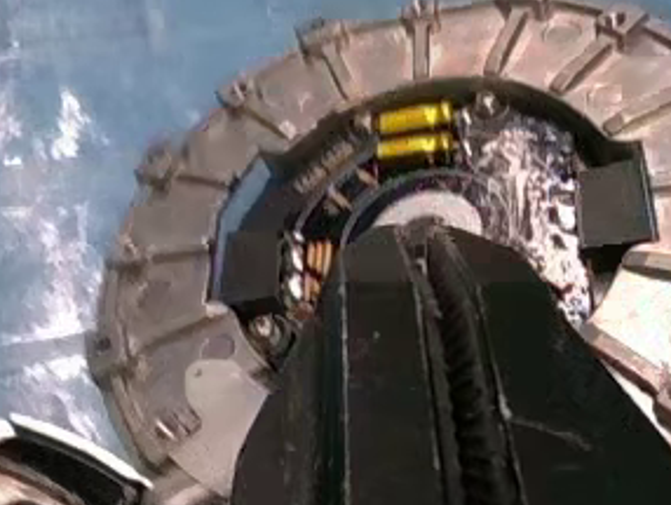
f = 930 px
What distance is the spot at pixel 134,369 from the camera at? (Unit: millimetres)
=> 118 millimetres
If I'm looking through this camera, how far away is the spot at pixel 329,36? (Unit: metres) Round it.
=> 0.14 metres
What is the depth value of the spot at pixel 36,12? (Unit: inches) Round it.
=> 8 inches
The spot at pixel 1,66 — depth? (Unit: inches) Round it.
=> 8 inches
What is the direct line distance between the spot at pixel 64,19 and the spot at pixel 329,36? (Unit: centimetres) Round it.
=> 10 centimetres
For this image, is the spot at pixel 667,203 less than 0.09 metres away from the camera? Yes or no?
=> no
